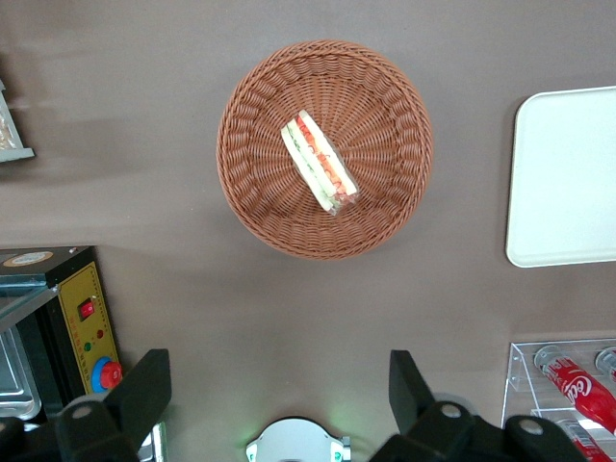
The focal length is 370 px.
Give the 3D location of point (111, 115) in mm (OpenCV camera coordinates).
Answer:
(-293, -178, 546)

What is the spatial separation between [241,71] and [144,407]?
0.497 metres

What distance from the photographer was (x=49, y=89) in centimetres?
53.6

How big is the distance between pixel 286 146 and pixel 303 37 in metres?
0.156

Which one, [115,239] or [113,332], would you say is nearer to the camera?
[115,239]

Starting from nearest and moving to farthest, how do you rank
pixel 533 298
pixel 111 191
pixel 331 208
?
pixel 331 208 < pixel 111 191 < pixel 533 298

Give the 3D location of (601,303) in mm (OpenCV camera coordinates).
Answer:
(492, 115, 629)

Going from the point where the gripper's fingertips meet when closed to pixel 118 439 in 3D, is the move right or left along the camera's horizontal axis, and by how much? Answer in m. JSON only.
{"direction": "left", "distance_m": 0.033}

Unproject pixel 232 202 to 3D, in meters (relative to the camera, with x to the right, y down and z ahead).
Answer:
(-0.111, -0.047, 0.530)

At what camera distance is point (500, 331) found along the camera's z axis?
2.125ft

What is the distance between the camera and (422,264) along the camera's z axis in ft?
2.007

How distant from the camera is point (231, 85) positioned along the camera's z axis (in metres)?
0.532

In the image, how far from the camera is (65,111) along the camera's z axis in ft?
1.788

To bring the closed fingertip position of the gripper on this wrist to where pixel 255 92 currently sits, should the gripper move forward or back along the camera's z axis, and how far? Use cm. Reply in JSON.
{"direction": "forward", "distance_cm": 33.7}

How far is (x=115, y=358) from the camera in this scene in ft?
2.121

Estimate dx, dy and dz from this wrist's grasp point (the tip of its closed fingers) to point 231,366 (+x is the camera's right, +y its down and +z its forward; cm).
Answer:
(-13.2, 18.4, 51.3)

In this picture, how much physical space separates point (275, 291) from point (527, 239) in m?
0.417

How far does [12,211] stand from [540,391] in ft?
3.125

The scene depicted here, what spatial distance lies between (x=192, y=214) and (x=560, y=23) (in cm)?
58.8

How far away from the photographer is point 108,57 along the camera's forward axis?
0.522 meters

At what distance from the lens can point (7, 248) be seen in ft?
2.000

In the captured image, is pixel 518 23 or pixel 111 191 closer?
pixel 518 23

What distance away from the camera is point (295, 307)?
63.9 centimetres

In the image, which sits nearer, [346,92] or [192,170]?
[346,92]

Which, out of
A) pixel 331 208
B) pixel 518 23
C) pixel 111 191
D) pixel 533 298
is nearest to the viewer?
pixel 331 208

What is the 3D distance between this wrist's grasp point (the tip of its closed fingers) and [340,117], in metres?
0.426

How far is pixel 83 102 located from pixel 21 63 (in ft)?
0.302
